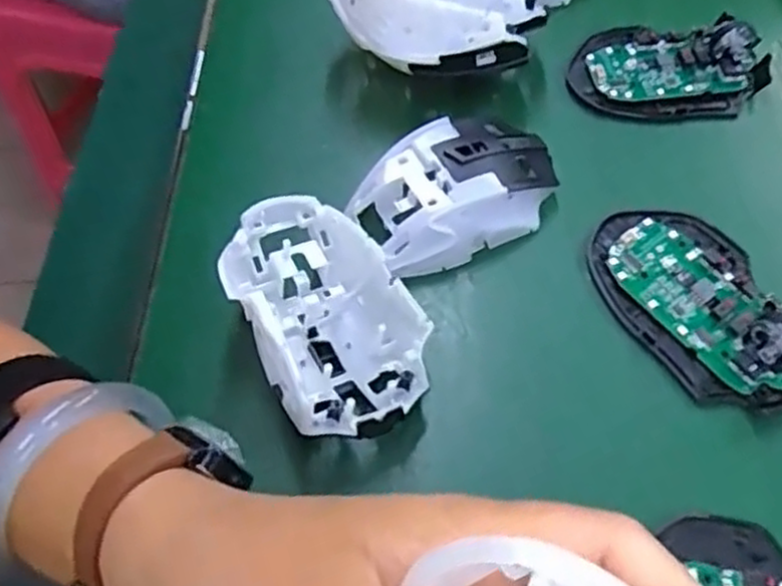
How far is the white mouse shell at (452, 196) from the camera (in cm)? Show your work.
Endpoints: (353, 217), (534, 133)
Actual size ≈ 9.9 cm
Size in the image = √((534 - 353)² + (217 - 133)²) = 200 px
Focal length ≈ 720 px
Depth = focal length × actual size / size in the image = 720 × 9.9 / 200 = 35.6 cm
